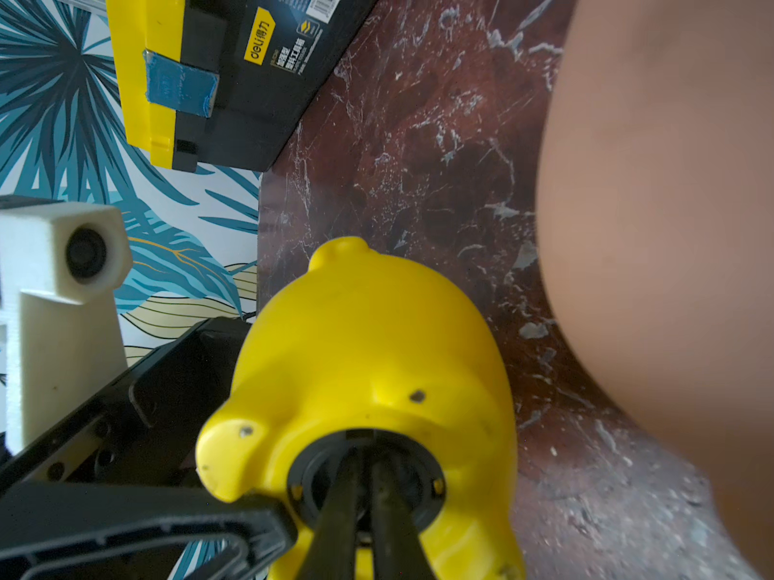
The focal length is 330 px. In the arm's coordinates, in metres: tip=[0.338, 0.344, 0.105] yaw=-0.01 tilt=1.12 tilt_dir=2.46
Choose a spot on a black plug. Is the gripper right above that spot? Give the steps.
Black plug: pixel (423, 462)
Spot straight below the gripper: (543, 426)
Offset right in the picture ≈ 0.020 m (as if seen from straight overhead; perspective puts the point's pixel left of the landing spot)
Offset up in the picture ≈ 0.007 m (as if seen from straight overhead; perspective puts the point's pixel below the landing spot)
Picture right, in the arm's axes = (cos(yaw), sin(yaw)) = (cos(-0.01), sin(-0.01)) = (1.000, -0.010)
Picture up, in the arm's axes = (-sin(yaw), cos(yaw)) = (0.010, 1.000)
Move = offset right · picture right + offset up · picture up = 0.020 · (1.000, -0.010) + 0.007 · (0.010, 1.000) = (0.020, 0.007) m
New position = tip + move = (0.338, 0.344) + (0.020, 0.007) = (0.358, 0.351) m
Length of the move = √(0.020² + 0.007²) = 0.021 m
Lined up (within 0.02 m)? 0.021 ≥ 0.02, so no
